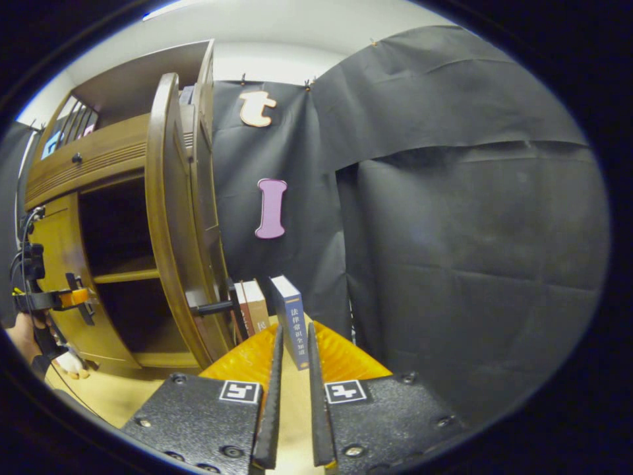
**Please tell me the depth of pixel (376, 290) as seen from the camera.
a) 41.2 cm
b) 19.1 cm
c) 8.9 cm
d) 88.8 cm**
d) 88.8 cm

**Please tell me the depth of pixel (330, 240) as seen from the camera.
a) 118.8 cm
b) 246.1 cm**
a) 118.8 cm

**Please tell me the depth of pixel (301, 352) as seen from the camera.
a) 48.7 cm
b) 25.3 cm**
a) 48.7 cm

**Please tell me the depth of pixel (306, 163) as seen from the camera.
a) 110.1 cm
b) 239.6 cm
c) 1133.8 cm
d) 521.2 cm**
a) 110.1 cm

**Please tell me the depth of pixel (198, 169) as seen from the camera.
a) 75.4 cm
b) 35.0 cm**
b) 35.0 cm

